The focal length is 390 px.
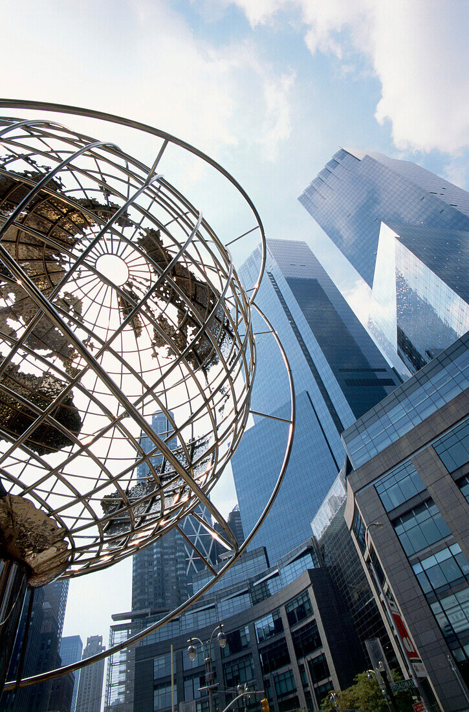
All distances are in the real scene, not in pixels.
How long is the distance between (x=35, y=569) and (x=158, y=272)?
3.63 metres

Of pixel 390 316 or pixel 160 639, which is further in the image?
pixel 390 316

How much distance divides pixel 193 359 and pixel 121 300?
1.75 meters

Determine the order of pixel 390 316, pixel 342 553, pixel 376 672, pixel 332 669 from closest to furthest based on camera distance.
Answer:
pixel 376 672
pixel 332 669
pixel 342 553
pixel 390 316

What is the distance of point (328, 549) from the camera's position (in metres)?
48.8

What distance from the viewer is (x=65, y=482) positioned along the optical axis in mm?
3688

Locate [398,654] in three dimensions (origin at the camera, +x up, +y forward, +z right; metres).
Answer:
(-19.65, 25.44, 10.81)

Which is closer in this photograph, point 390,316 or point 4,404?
point 4,404

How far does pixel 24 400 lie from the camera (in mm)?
3346

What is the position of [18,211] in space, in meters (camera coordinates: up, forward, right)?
(1.06, 2.86, -1.60)

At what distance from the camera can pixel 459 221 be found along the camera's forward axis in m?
75.1

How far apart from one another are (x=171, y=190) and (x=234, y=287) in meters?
1.46

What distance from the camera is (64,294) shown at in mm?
5879

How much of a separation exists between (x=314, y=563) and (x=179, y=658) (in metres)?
22.0

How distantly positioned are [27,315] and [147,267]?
1834mm

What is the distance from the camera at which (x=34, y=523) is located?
3354 mm

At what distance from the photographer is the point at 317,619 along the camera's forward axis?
4066 cm

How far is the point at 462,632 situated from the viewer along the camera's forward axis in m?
20.1

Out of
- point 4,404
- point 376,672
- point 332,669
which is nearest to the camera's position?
point 4,404

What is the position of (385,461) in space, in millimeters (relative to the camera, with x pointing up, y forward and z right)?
(-7701, 28141, 11021)

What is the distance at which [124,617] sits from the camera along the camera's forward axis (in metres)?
77.9

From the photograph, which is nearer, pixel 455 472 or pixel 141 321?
pixel 141 321

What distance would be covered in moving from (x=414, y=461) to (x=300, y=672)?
3126cm
